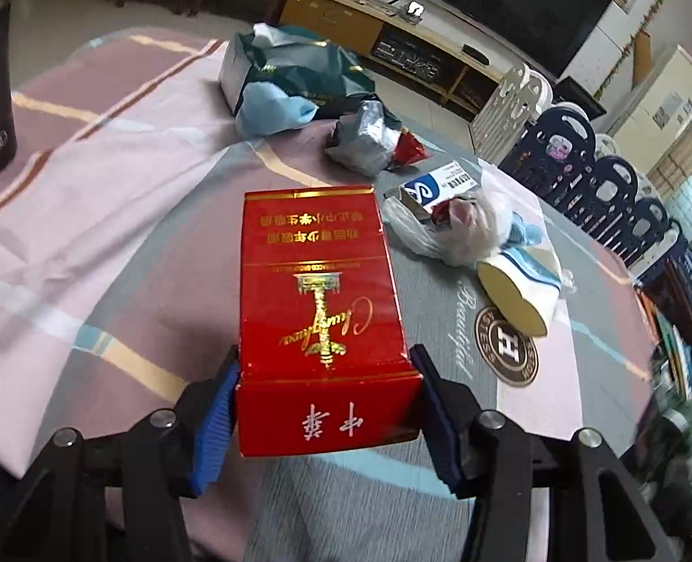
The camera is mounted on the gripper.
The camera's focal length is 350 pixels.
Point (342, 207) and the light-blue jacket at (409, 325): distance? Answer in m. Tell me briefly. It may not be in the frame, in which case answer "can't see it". can't see it
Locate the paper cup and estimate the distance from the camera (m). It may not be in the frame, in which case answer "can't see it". (523, 286), 0.291 m
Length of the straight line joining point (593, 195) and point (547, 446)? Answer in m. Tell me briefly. Approximately 1.845 m.
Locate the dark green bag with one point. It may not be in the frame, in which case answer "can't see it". (292, 73)
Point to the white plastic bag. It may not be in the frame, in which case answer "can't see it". (460, 235)
